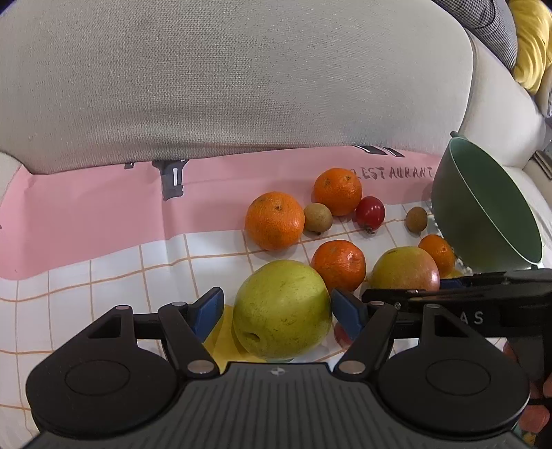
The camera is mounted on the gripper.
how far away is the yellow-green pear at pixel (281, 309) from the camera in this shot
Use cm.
12 cm

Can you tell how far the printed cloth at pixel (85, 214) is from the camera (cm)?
19 cm

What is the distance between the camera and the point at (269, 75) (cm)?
25 cm

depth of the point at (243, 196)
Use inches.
9 in

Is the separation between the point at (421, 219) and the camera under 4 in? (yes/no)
no

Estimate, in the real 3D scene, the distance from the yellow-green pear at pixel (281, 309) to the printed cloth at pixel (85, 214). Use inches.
8 in

